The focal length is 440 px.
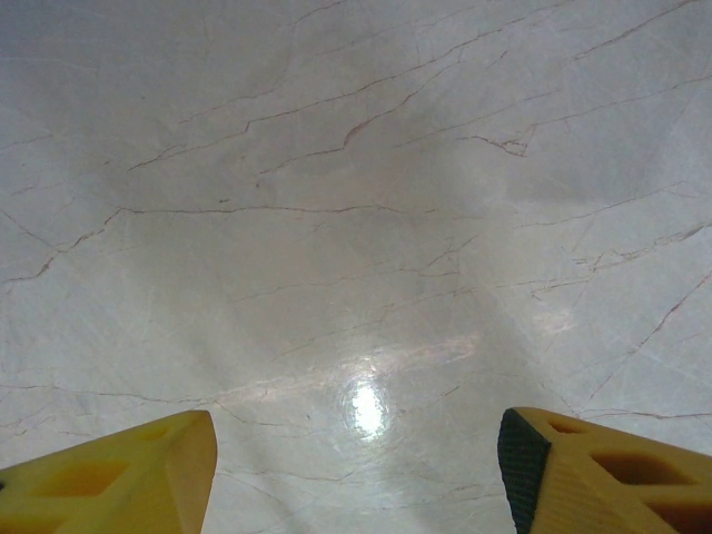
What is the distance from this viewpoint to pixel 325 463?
0.604 ft

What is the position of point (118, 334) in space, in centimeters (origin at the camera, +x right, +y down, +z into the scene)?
(-9.7, 2.8, 18.2)

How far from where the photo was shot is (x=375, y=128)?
0.14 m

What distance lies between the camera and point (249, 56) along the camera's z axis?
0.14m

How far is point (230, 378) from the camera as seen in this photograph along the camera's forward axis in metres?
0.18

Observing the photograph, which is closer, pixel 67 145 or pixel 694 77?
pixel 694 77

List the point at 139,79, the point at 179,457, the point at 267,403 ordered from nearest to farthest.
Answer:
the point at 179,457 < the point at 139,79 < the point at 267,403

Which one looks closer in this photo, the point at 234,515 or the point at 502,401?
the point at 502,401

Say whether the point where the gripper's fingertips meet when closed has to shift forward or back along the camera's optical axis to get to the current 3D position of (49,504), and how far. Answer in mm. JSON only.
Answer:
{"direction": "back", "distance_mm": 35}

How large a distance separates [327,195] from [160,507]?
10.8 cm

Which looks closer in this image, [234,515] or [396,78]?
[396,78]

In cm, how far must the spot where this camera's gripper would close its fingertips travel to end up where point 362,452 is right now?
9.6

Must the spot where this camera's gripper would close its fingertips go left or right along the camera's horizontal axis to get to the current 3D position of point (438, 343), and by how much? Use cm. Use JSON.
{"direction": "right", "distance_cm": 3.1}

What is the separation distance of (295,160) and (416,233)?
0.161ft

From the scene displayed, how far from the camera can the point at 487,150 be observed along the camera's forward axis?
0.463ft

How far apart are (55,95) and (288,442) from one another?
161mm

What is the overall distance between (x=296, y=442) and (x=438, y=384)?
66 millimetres

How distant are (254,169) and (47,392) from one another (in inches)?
5.69

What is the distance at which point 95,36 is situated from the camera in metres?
0.15

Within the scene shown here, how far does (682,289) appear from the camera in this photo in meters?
0.14

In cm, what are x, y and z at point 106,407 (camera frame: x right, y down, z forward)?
(-10.9, 6.2, 19.4)

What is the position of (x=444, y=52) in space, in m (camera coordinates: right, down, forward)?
(0.029, -0.067, 0.135)

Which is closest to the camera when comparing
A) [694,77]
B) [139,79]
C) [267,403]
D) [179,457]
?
[179,457]

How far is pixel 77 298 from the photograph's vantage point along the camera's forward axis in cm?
18.0

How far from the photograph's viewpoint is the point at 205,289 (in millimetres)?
170

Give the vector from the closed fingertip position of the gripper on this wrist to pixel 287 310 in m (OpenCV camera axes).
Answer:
(-0.026, -0.019, 0.075)

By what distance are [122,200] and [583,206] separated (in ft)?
0.54
